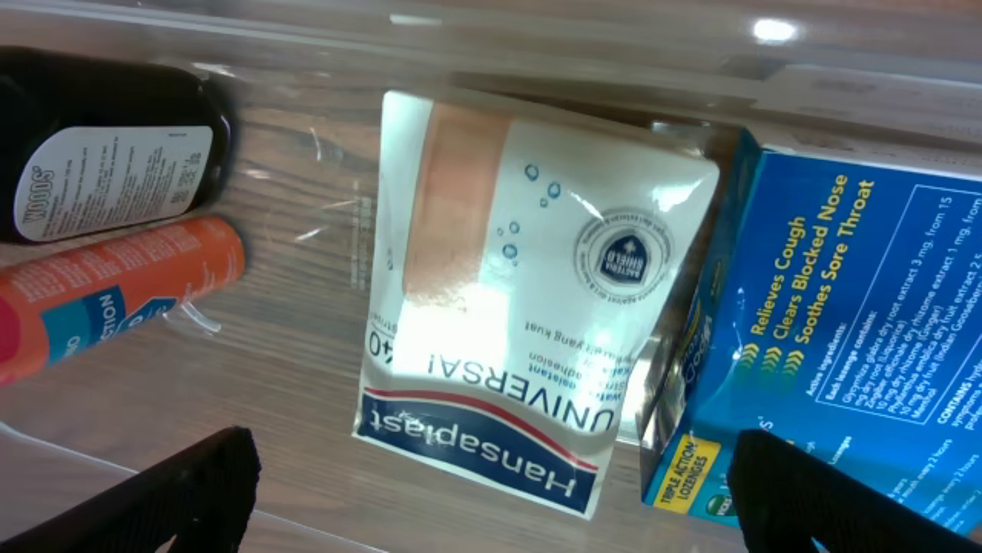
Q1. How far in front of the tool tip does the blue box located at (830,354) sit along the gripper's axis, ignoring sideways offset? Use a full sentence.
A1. The approach depth from the fingertips to the blue box located at (830,354) is about 2.8 centimetres.

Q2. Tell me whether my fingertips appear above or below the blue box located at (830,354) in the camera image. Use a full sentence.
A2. The fingertips appear below the blue box located at (830,354) in the camera image.

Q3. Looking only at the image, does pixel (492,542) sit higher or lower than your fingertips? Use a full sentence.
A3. In the image, pixel (492,542) appears lower than the fingertips.

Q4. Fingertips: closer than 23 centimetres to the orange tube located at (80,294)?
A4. Yes

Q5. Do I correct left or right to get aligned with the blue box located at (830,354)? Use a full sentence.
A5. With the gripper as reference, the blue box located at (830,354) sits to the right.

